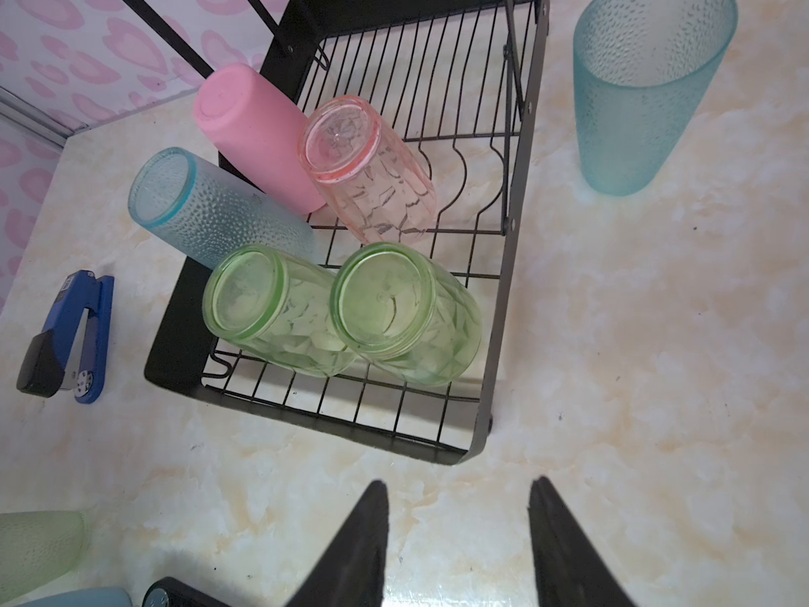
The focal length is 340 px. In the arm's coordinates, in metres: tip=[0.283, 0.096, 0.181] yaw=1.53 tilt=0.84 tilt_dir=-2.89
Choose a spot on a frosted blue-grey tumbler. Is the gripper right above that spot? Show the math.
Frosted blue-grey tumbler: at (209, 210)
Going straight down, the gripper lands at: (523, 453)
Offset right in the picture: about -0.190 m
Offset up in the picture: about 0.153 m
Picture right, in the arm's axes = (cos(yaw), sin(yaw)) = (cos(1.53), sin(1.53)) = (0.041, 0.999)
Picture up, in the arm's axes = (-sin(yaw), cos(yaw)) = (-0.999, 0.041)
Move = offset right * picture right + offset up * picture up = -0.190 * (0.041, 0.999) + 0.153 * (-0.999, 0.041) = (-0.161, -0.184) m
Goal = tip + move = (0.283, 0.096) + (-0.161, -0.184) = (0.122, -0.088) m
Length of the move = sqrt((-0.161)^2 + (-0.184)^2) = 0.244 m
Lined up (within 0.02 m)? 0.244 >= 0.02, so no
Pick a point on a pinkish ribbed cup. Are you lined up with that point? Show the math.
Pinkish ribbed cup: at (372, 173)
Going straight down, the gripper lands at: (523, 453)
Offset right in the picture: about -0.077 m
Offset up in the picture: about 0.172 m
Picture right, in the arm's axes = (cos(yaw), sin(yaw)) = (cos(1.53), sin(1.53)) = (0.041, 0.999)
Picture up, in the arm's axes = (-sin(yaw), cos(yaw)) = (-0.999, 0.041)
Move = offset right * picture right + offset up * picture up = -0.077 * (0.041, 0.999) + 0.172 * (-0.999, 0.041) = (-0.175, -0.070) m
Goal = tip + move = (0.283, 0.096) + (-0.175, -0.070) = (0.108, 0.026) m
Length of the move = sqrt((-0.175)^2 + (-0.070)^2) = 0.188 m
Lined up (within 0.02 m)? 0.188 >= 0.02, so no
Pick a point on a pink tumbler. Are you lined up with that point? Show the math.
Pink tumbler: at (251, 137)
Going straight down, the gripper lands at: (523, 453)
Offset right in the picture: about -0.178 m
Offset up in the picture: about 0.219 m
Picture right, in the arm's axes = (cos(yaw), sin(yaw)) = (cos(1.53), sin(1.53)) = (0.041, 0.999)
Picture up, in the arm's axes = (-sin(yaw), cos(yaw)) = (-0.999, 0.041)
Move = offset right * picture right + offset up * picture up = -0.178 * (0.041, 0.999) + 0.219 * (-0.999, 0.041) = (-0.226, -0.169) m
Goal = tip + move = (0.283, 0.096) + (-0.226, -0.169) = (0.057, -0.073) m
Length of the move = sqrt((-0.226)^2 + (-0.169)^2) = 0.282 m
Lined up (within 0.02 m)? 0.282 >= 0.02, so no
